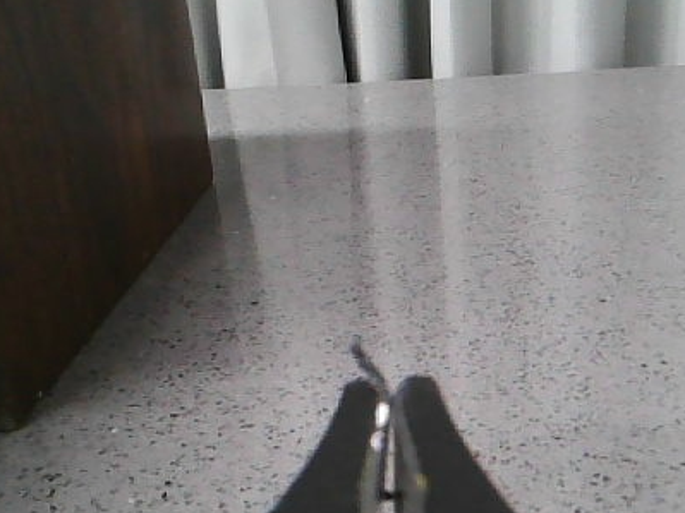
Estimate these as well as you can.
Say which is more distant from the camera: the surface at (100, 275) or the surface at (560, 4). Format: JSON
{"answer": "surface at (560, 4)"}
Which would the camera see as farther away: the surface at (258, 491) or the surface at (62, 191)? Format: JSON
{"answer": "surface at (62, 191)"}
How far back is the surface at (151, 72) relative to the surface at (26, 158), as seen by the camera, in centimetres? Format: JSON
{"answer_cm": 11.5}
